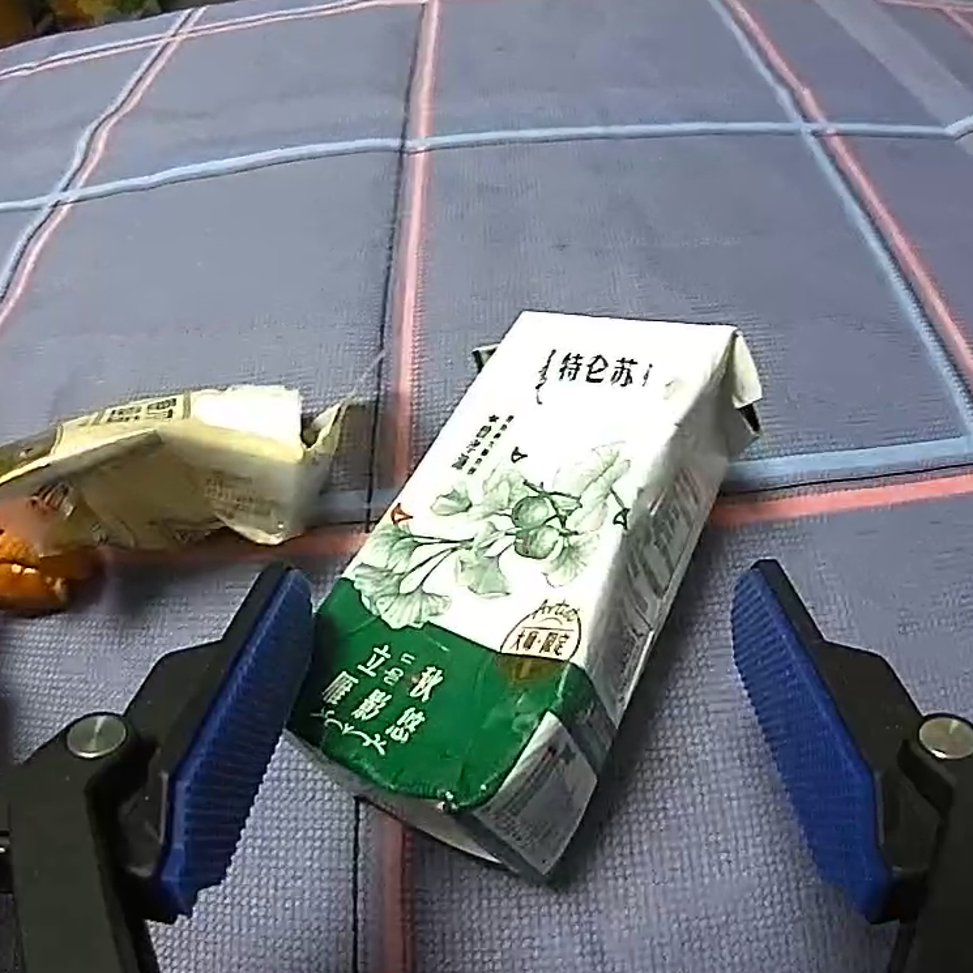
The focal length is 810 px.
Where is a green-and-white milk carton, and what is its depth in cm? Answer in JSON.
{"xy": [536, 580], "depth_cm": 12.3}
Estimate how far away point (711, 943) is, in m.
0.117
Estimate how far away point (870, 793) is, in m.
0.069
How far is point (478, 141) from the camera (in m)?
0.296
